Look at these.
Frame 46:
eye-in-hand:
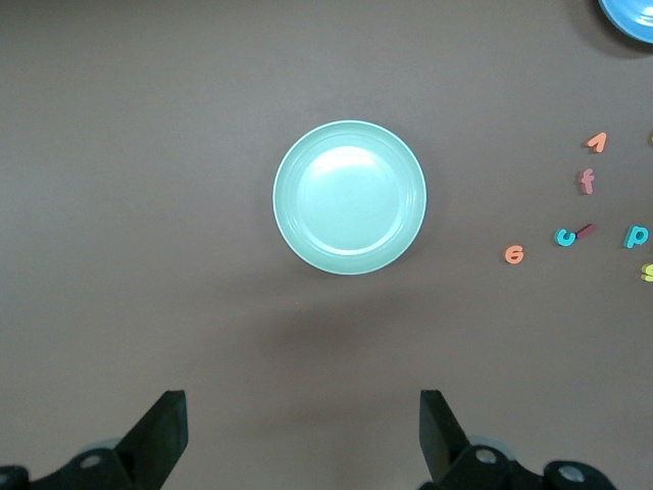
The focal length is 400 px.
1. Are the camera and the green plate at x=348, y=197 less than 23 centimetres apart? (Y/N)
N
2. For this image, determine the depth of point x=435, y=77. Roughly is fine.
In this image, the depth of point x=435, y=77 is roughly 51 centimetres.
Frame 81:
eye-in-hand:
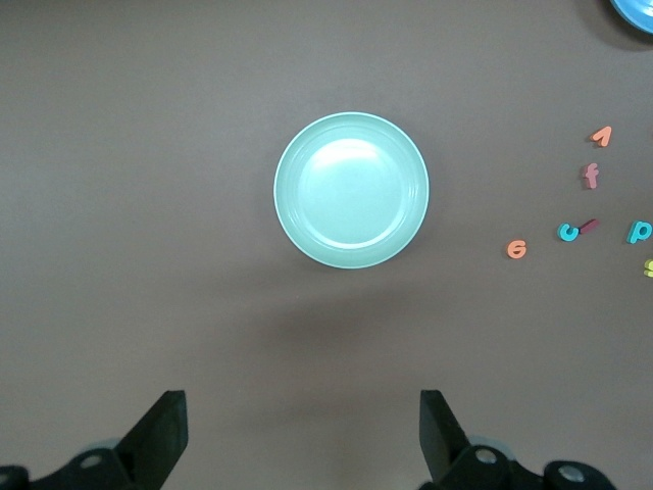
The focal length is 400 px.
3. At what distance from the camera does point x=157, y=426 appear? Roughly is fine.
The camera sees point x=157, y=426 at a depth of 12 centimetres.
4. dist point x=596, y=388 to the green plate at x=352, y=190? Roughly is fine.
Point x=596, y=388 and the green plate at x=352, y=190 sit about 47 centimetres from each other.
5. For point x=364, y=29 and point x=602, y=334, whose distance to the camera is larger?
Measured from the camera, the farther of point x=364, y=29 and point x=602, y=334 is point x=602, y=334.
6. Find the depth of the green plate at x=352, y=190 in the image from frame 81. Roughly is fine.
The green plate at x=352, y=190 in the image from frame 81 appears at a camera distance of 52 centimetres.
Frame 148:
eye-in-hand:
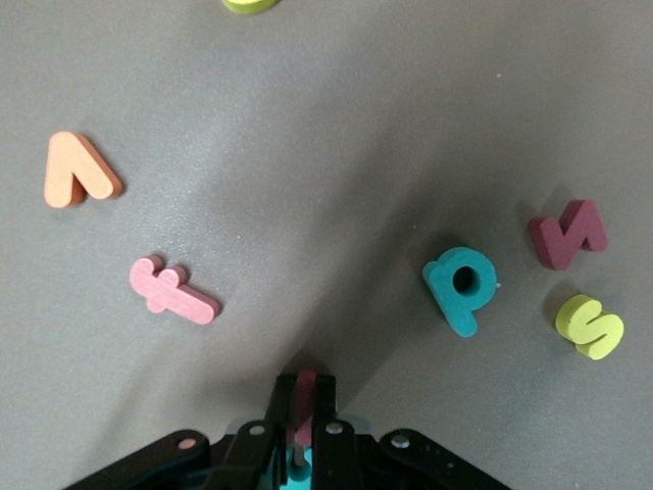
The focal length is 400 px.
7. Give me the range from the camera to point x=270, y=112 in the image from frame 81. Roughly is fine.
Point x=270, y=112 in the image from frame 81 appears at a camera distance of 50 centimetres.
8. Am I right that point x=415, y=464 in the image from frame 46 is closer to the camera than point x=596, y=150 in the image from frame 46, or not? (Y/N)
N
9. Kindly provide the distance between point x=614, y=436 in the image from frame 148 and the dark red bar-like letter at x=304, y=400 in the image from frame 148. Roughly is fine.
Between point x=614, y=436 in the image from frame 148 and the dark red bar-like letter at x=304, y=400 in the image from frame 148, the distance is 14 centimetres.
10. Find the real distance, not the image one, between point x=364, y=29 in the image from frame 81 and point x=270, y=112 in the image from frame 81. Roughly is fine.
Taking depth into account, point x=364, y=29 in the image from frame 81 and point x=270, y=112 in the image from frame 81 are 16 centimetres apart.
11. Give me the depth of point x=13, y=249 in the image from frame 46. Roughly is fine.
The image puts point x=13, y=249 in the image from frame 46 at a depth of 54 centimetres.
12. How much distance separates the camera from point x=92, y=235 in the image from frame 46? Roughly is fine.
The estimated depth of point x=92, y=235 in the image from frame 46 from the camera is 53 centimetres.
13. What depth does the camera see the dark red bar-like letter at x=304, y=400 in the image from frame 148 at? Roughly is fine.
The camera is separated from the dark red bar-like letter at x=304, y=400 in the image from frame 148 by 15 centimetres.
